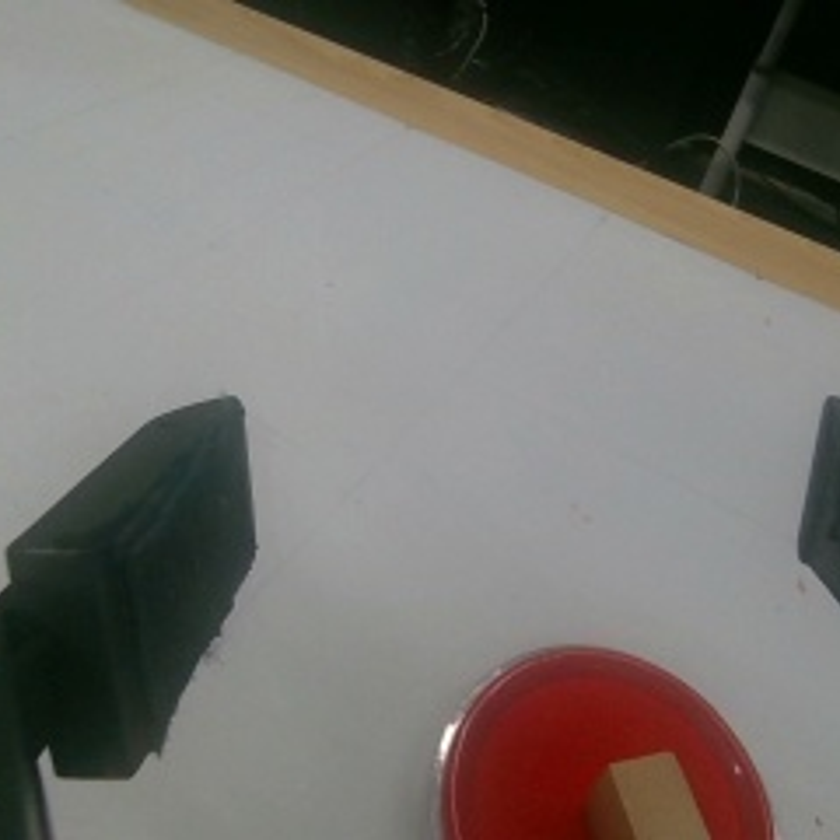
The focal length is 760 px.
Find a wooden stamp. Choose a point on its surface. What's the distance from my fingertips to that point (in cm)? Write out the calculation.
Where the fingertips would meet: at (527, 464), depth ≈ 11.2 cm
Wooden stamp: at (642, 799), depth ≈ 14.7 cm
Ahead = object depth - fingertip depth = 14.7 - 11.2 = 3.5 cm
Right of the fingertips ≈ 2.5 cm
Down from the fingertips ≈ 6.7 cm
Distance = √(ahead² + right² + down²) = √(3.5² + 2.5² + 6.7²) = 8.0 cm
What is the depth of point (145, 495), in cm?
7.2
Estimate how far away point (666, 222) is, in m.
0.418
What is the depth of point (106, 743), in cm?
6.6
